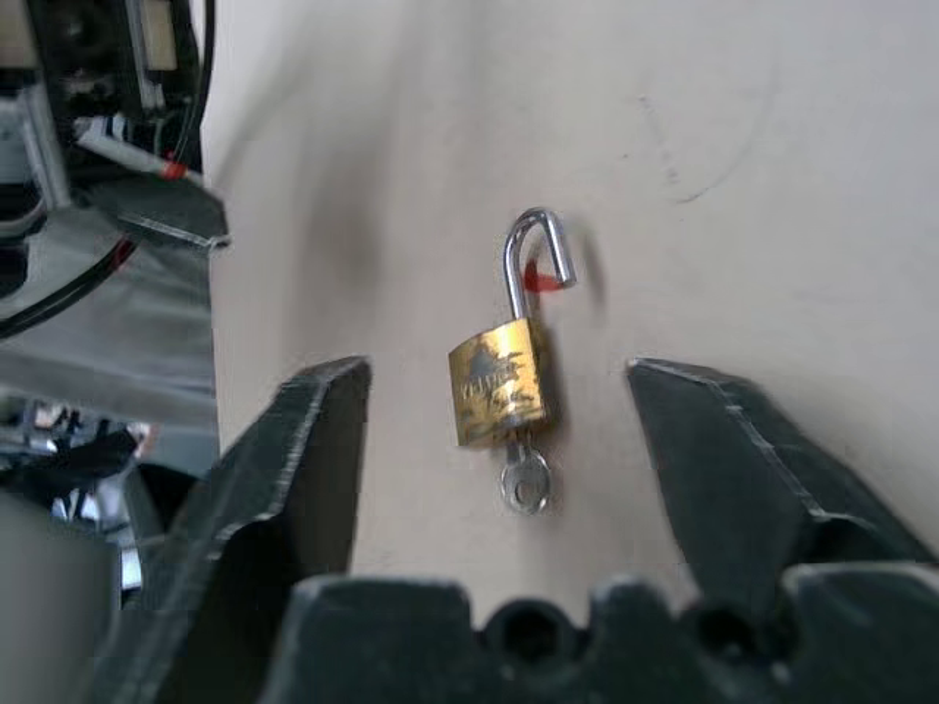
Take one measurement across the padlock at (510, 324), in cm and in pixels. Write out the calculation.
Real size ≈ 5.4 cm
Opposite edges: (491, 445), (530, 209)
Size in pixels = √((530 - 491)² + (445 - 209)²) = 239 px
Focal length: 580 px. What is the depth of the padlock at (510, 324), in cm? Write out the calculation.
Distance from the camera = focal length · real size / size in pixels = 580 · 5.4 / 239 = 13.1 cm
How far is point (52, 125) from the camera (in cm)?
15.5
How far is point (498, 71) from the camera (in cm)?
16.1
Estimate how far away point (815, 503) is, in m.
0.062
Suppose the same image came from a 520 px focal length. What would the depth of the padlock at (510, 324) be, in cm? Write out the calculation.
Distance from the camera = focal length · real size / size in pixels = 520 · 5.4 / 239 = 11.7 cm
